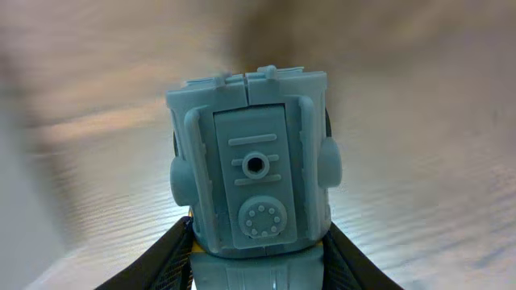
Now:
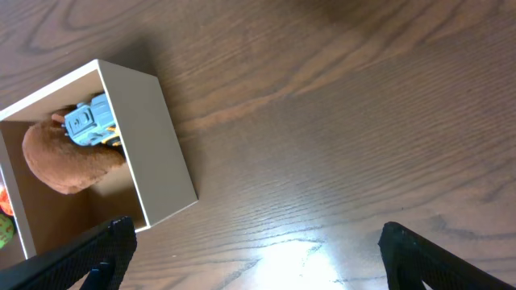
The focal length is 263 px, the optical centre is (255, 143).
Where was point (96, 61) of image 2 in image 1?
out of view
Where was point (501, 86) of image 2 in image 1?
out of view
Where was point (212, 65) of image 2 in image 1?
[70, 29]
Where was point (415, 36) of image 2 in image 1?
[431, 12]
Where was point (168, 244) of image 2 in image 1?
out of view
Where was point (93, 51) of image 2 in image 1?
out of view
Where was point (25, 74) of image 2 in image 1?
out of view
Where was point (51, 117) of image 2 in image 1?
out of view
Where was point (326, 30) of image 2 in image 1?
out of view
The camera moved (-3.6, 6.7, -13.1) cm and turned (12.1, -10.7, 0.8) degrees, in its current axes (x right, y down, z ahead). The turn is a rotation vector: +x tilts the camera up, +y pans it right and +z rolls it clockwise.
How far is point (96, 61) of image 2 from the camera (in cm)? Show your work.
In image 1: out of view, so can't triangulate
Depth: about 27.2 cm
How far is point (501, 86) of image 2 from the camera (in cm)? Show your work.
In image 1: out of view, so can't triangulate
Depth: about 26.5 cm
